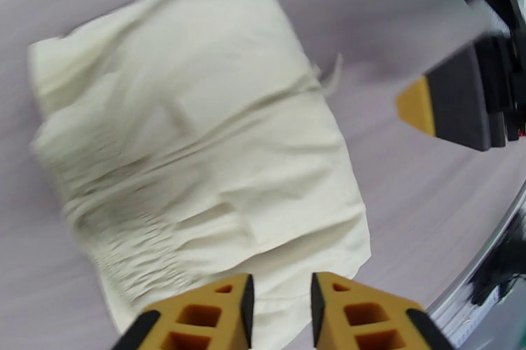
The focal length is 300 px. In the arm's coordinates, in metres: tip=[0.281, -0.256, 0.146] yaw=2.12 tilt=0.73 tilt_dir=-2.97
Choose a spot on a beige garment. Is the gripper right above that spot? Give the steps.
Beige garment: pixel (190, 143)
Going straight down, the gripper lands at: (228, 248)
Offset right in the picture ~ -0.026 m
Offset up in the picture ~ 0.066 m
Picture right, in the arm's axes = (cos(yaw), sin(yaw)) = (cos(2.12), sin(2.12)) = (-0.522, 0.853)
Picture up, in the arm's axes = (-sin(yaw), cos(yaw)) = (-0.853, -0.522)
Move = offset right * picture right + offset up * picture up = -0.026 * (-0.522, 0.853) + 0.066 * (-0.853, -0.522) = (-0.043, -0.057) m
Target = tip + move = (0.281, -0.256) + (-0.043, -0.057) = (0.238, -0.313) m
Length of the move = sqrt((-0.043)**2 + (-0.057)**2) = 0.071 m
Lined up (within 0.02 m)? 0.071 >= 0.02, so no
